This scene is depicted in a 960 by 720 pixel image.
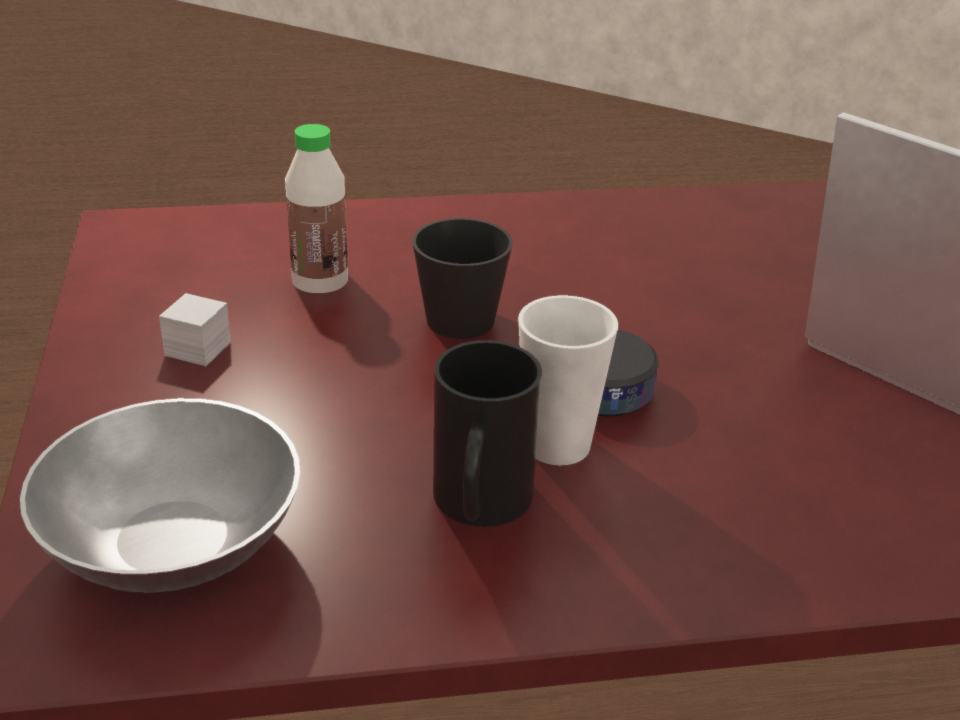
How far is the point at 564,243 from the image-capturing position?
1.166m

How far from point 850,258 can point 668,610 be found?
0.354 m

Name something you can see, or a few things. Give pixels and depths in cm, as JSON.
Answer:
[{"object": "cup", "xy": [568, 371], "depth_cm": 81.6}, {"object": "bottle", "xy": [316, 214], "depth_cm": 102.7}]

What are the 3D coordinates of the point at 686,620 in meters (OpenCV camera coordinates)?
(0.132, 0.166, 0.747)

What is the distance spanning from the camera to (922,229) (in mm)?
880

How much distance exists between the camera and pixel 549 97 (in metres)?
3.609

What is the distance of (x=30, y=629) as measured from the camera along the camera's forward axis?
72.4 centimetres

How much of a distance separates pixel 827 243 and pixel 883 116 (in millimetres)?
2541

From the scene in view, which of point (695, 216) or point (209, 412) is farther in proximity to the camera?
point (695, 216)

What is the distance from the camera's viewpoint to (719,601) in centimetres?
76.2

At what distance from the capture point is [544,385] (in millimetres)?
830

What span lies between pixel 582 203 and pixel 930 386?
1.420ft

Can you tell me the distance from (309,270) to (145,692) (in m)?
0.465

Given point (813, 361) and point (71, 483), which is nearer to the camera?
point (71, 483)

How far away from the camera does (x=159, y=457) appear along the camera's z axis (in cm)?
83.4

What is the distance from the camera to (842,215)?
92.6 cm

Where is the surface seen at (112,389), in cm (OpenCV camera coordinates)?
(-29.4, 2.4, 93.7)

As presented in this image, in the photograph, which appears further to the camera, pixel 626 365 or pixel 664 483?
pixel 626 365
